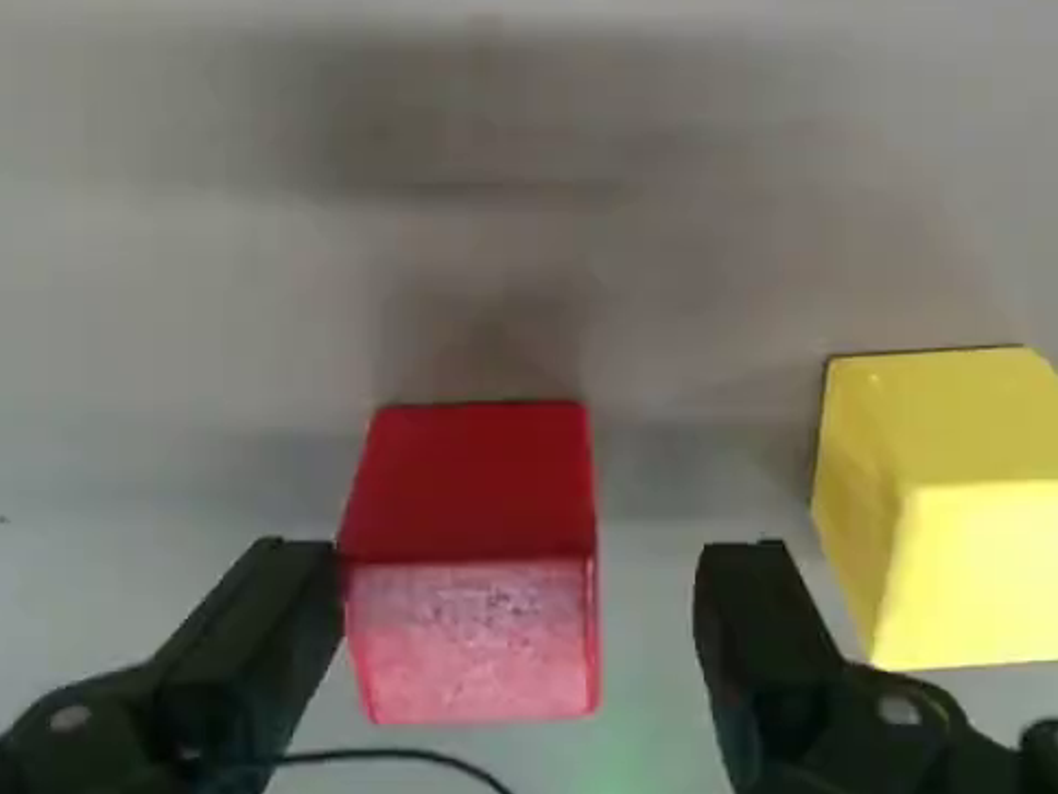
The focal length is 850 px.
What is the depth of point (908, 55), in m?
0.165
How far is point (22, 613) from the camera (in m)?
0.217
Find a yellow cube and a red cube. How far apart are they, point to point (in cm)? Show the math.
Yellow cube: pixel (978, 506), depth ~ 15.3 cm
Red cube: pixel (468, 536), depth ~ 15.2 cm
Offset in the image plane ~ 9.3 cm
Depth offset = 15.3 - 15.2 = 0.1 cm
Total distance = sqrt(offset in the image plane**2 + depth offset**2) = sqrt(9.3**2 + 0.1**2) = 9.3 cm
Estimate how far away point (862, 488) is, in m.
0.174
